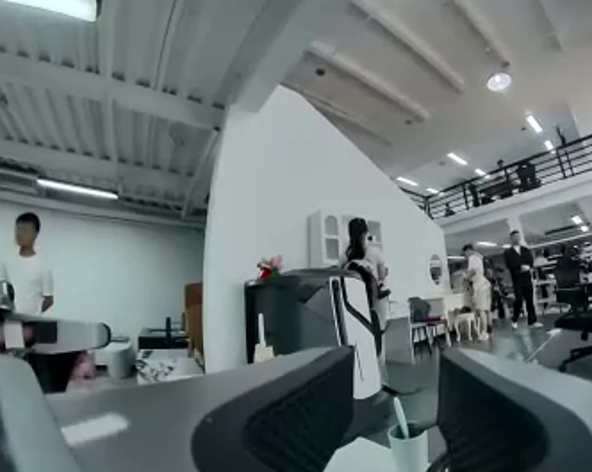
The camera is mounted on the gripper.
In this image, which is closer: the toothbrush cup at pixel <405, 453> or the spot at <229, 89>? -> the toothbrush cup at pixel <405, 453>
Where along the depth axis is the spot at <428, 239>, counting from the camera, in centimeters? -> 397.1 cm
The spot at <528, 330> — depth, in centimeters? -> 274.1 cm
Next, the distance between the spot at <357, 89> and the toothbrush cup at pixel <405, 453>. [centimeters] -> 667.6 cm
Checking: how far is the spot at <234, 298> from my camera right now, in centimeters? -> 181.5 cm
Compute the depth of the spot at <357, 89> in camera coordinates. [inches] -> 226.5 in
